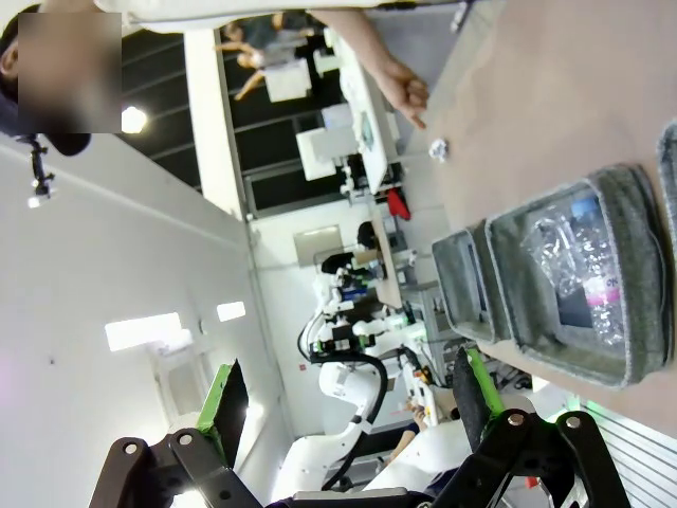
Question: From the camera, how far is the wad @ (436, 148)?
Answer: ~35.1 in

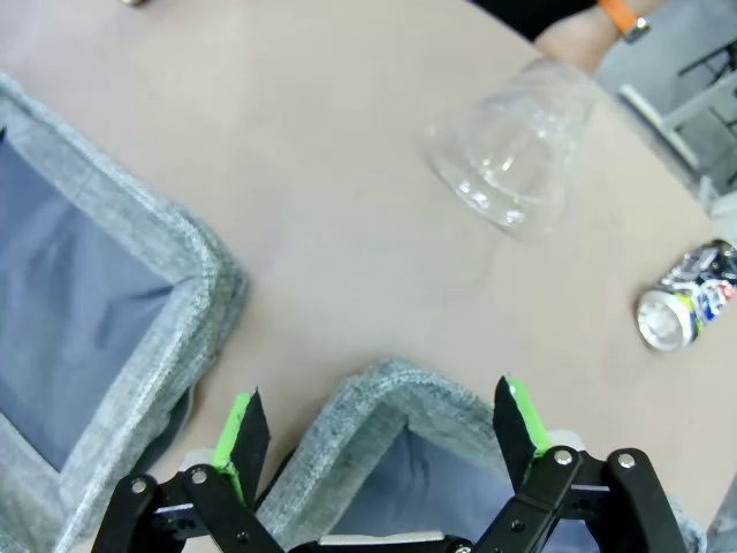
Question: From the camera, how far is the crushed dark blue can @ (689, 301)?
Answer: ~10.0 in

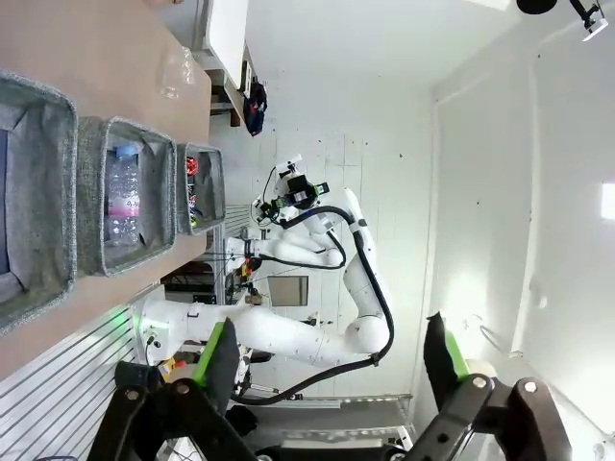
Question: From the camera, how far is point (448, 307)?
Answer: ~124.9 in

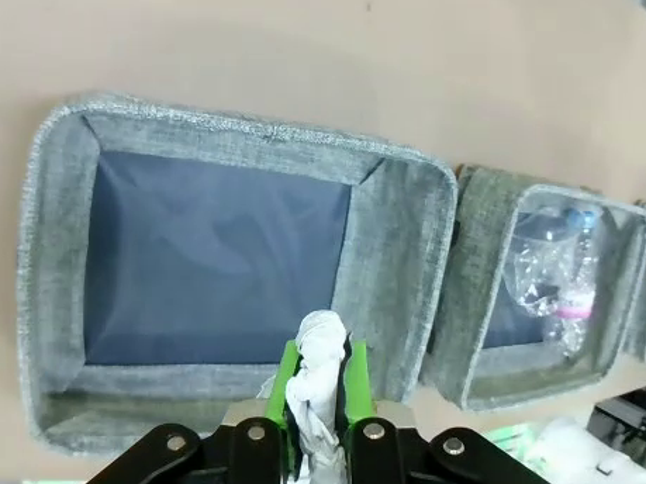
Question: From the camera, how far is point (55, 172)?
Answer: ~12.0 in

